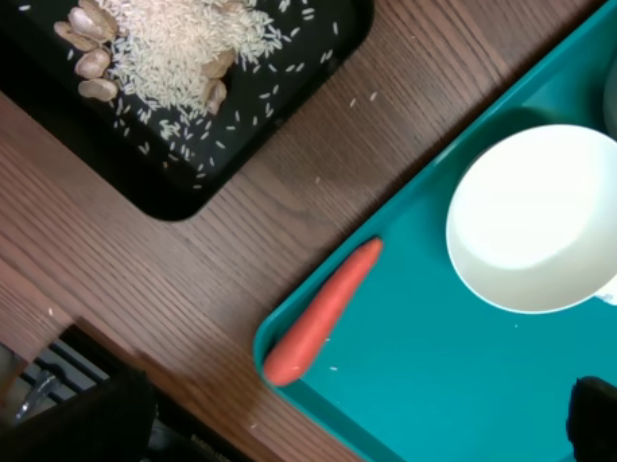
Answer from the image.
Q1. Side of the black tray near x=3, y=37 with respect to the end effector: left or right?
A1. Pretty sure it's left.

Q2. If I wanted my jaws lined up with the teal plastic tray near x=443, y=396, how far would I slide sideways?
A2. It's 6.9 cm right.

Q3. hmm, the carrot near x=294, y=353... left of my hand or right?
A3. Left, I think.

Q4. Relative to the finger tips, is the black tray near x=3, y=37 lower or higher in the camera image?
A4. The black tray near x=3, y=37 is higher in the camera image.

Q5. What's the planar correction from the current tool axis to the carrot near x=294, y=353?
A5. Go 4.9 cm left and 14.2 cm down.

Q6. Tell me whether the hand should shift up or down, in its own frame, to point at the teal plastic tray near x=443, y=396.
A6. Move down.

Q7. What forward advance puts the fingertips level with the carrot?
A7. Estimated 17.6 cm.

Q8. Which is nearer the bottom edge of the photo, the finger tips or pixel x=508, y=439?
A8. Pixel x=508, y=439 is nearer the bottom of the photo than the finger tips.

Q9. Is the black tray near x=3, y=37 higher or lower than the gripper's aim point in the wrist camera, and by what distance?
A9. Target offset 6.6 cm up.

